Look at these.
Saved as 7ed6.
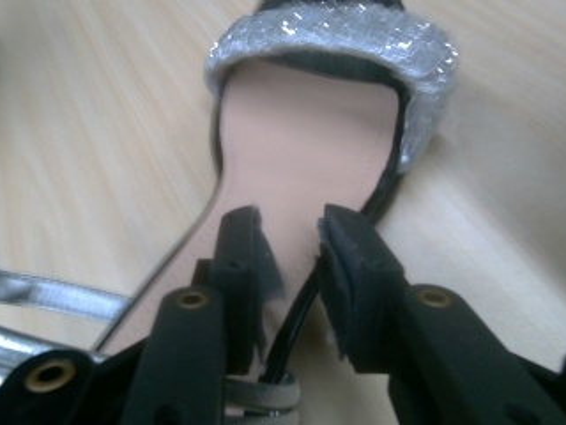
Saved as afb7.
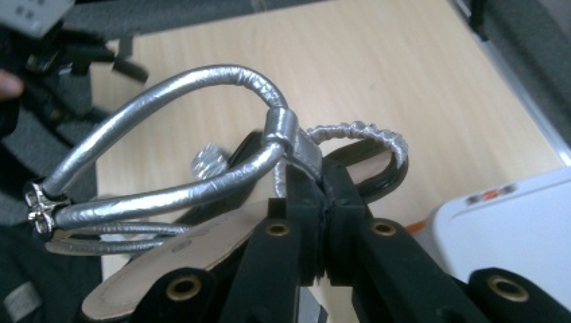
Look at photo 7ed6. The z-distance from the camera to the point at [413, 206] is 152 mm.
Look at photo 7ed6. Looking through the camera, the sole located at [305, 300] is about 122 mm away.
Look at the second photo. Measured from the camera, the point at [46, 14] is 275 mm away.
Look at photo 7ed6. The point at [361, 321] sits 78 mm from the camera.
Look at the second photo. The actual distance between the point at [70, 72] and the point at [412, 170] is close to 425 mm.
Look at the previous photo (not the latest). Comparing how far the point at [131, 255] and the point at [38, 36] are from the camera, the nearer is the point at [131, 255].
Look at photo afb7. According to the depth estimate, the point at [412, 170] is 379 mm from the camera.
